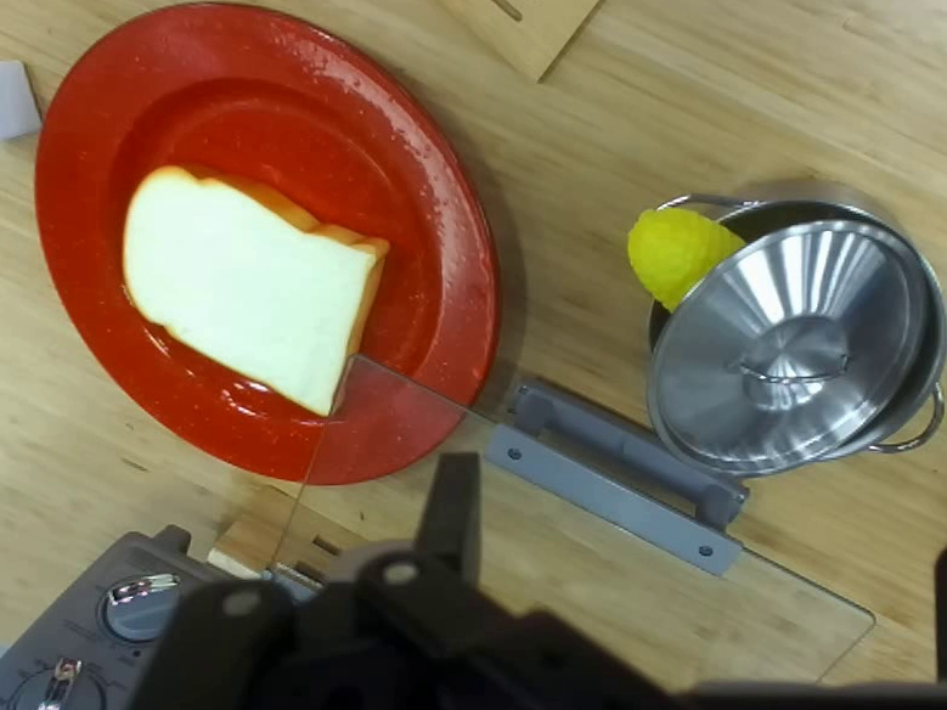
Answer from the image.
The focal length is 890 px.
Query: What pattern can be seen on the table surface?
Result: Light wood grain
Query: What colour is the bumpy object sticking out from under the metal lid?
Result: The bumpy object is yellow.
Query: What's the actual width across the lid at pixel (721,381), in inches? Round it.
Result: 5 inches
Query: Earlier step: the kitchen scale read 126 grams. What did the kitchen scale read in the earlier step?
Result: The kitchen scale read 126 grams.
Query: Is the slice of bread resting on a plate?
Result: Yes, the slice of bread is resting on a plate.
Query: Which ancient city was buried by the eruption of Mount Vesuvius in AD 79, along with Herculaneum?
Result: Pompeii
